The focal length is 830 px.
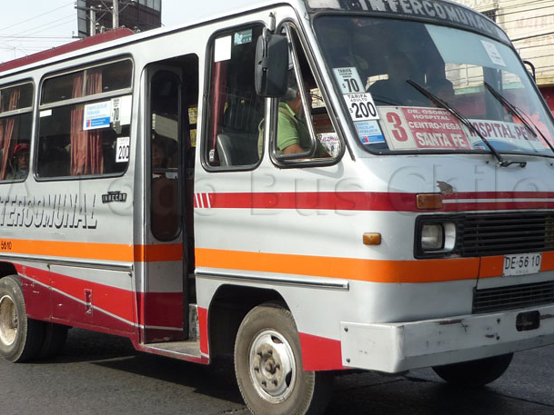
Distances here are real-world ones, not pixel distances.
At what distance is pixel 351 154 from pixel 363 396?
2.21m

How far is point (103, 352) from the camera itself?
837 centimetres

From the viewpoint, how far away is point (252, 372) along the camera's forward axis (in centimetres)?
536

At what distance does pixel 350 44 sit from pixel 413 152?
0.84m

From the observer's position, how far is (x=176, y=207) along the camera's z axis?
6.49 m

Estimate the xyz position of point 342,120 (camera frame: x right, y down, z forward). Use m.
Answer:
(0.38, -0.51, 4.82)

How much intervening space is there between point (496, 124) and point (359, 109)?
104 centimetres

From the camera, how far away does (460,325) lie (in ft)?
15.1

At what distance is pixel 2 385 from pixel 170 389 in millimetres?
1470

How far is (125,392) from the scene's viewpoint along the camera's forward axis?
255 inches

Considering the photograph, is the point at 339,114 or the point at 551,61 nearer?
the point at 339,114

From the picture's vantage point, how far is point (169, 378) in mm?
7022

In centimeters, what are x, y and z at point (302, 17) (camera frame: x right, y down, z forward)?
(16, -117, 508)

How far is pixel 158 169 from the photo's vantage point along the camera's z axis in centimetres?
645

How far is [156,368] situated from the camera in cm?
749

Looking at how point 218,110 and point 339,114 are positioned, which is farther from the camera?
point 218,110

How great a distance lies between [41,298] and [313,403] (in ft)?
11.6

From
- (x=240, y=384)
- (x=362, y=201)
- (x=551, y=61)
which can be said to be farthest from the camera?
(x=551, y=61)

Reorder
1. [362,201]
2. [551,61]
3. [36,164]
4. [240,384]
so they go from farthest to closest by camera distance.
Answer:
[551,61]
[36,164]
[240,384]
[362,201]

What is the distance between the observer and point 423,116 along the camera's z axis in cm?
503

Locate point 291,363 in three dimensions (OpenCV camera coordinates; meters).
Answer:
(0.09, 0.95, 5.09)

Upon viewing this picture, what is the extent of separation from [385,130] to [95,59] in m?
3.14
